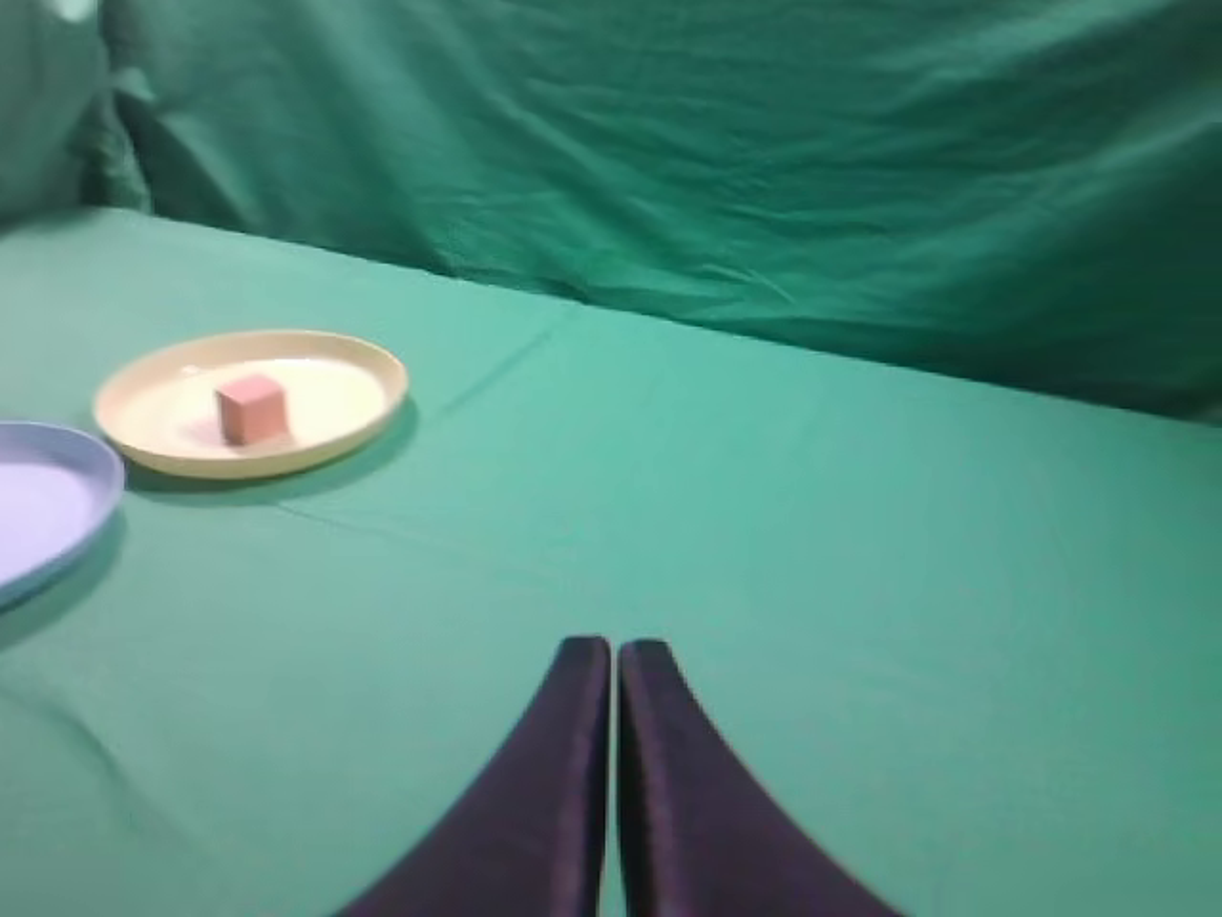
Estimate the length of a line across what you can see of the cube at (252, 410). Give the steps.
True span ≈ 4.0 cm
Edges: (218, 414), (286, 407)
Span in pixels = √((286 − 218)² + (414 − 407)²) = 68 px
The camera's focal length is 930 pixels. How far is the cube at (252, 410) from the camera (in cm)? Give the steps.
Distance from the camera = focal length × true span / span in pixels = 930 × 4.0 / 68 = 54.7 cm
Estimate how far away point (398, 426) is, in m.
0.605
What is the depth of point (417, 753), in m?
0.375
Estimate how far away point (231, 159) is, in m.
0.942
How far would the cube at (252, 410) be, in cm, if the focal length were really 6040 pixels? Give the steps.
Distance from the camera = focal length × true span / span in pixels = 6040 × 4.0 / 68 = 355.3 cm
